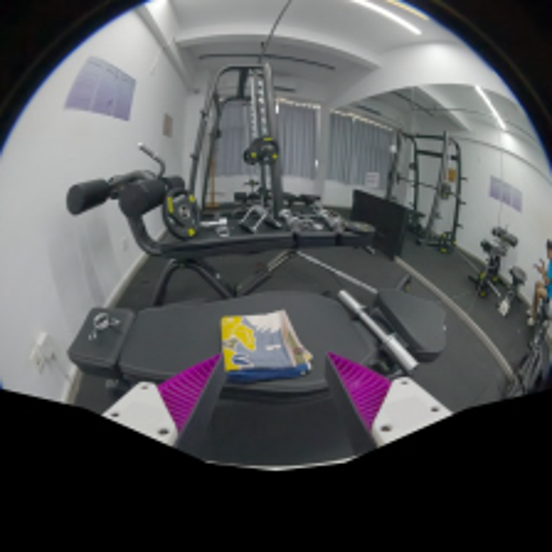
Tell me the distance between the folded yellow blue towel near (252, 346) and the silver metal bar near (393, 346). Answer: approx 16.0 in
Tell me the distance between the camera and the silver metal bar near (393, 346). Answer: Depth: 21.4 in.
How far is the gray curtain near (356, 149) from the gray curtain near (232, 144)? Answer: Estimated: 117.4 in.
